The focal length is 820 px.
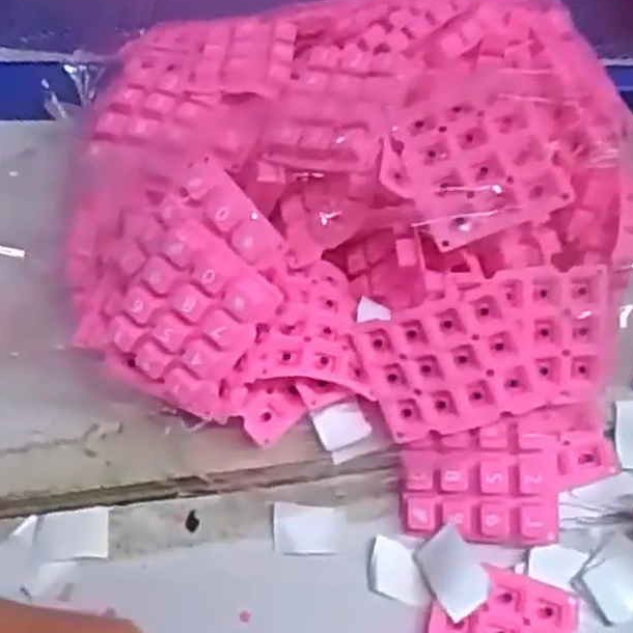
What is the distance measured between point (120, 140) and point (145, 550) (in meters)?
0.167

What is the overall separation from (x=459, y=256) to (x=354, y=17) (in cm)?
12.5

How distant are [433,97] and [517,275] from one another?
74mm

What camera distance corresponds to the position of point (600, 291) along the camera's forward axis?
310 mm

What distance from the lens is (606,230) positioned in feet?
1.091

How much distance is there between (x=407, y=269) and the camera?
1.076 feet

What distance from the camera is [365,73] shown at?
32.8 centimetres

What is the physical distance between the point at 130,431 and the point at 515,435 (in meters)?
0.155

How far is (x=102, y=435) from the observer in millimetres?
345

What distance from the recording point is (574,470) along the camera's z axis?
335mm

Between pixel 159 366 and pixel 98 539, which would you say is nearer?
pixel 159 366

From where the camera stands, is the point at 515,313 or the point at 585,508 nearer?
the point at 515,313

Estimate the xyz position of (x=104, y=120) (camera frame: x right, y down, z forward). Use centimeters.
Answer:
(-9.0, -8.3, 33.9)

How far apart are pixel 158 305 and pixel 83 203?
0.220 feet

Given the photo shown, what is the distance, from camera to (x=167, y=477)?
1.103ft

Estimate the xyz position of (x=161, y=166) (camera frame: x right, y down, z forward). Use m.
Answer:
(-0.064, -0.062, 0.332)

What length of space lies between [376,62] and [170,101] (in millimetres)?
88

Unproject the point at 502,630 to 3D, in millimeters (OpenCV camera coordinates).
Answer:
(67, 113, 314)

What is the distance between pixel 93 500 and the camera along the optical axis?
1.112 ft

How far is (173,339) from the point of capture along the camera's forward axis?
0.991ft
